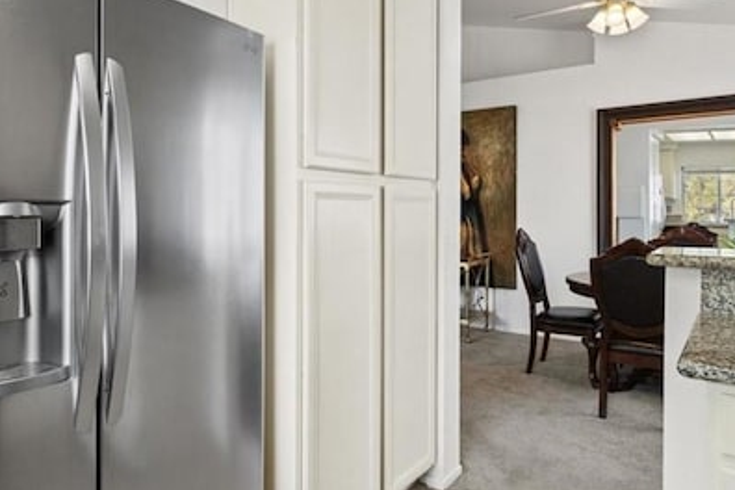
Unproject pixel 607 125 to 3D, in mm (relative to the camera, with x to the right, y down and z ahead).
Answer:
(2096, -1050, 4854)

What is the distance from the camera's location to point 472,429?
3139mm

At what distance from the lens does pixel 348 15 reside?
184cm

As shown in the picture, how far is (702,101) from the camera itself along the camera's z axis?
14.5ft

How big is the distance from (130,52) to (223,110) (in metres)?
0.28

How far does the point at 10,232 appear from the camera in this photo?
106 centimetres

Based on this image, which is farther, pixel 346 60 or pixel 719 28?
pixel 719 28

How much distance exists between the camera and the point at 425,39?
2.31 m

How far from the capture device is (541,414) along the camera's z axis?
3.35 m

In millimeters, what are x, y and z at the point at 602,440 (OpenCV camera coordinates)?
(1216, 1005, 2986)

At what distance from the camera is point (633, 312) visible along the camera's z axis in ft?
10.4

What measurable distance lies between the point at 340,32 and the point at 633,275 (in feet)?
7.20

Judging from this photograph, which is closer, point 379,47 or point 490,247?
point 379,47

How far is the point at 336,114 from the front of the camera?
1.81 m

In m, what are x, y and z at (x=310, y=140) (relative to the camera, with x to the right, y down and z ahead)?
(-0.17, -0.32, 1.71)

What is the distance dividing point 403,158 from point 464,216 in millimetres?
3624

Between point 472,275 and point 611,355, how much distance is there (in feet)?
7.79

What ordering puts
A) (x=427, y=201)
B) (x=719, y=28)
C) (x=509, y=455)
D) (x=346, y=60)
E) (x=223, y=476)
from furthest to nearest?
(x=719, y=28), (x=509, y=455), (x=427, y=201), (x=346, y=60), (x=223, y=476)

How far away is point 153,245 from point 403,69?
4.11 feet

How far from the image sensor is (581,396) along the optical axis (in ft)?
12.0

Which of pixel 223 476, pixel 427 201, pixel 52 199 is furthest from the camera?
pixel 427 201

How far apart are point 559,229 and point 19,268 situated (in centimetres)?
472

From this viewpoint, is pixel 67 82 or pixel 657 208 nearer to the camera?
pixel 67 82
